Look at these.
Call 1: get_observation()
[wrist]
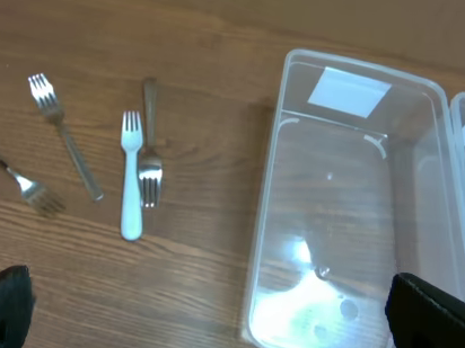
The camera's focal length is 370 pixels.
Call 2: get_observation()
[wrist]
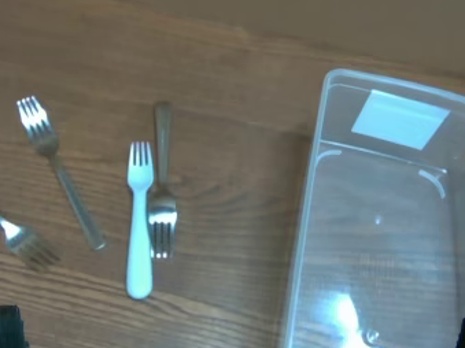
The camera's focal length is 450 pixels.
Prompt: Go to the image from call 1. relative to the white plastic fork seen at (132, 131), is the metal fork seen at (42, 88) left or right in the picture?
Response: left

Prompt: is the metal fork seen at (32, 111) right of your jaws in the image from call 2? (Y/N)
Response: N

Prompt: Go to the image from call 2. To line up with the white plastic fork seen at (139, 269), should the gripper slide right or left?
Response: left

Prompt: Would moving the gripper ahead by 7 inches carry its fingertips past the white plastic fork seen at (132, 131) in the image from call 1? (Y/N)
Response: N

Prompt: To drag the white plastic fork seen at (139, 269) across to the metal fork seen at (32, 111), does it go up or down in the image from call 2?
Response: up

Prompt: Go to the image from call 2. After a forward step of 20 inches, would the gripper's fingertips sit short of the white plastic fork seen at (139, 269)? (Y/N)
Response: N

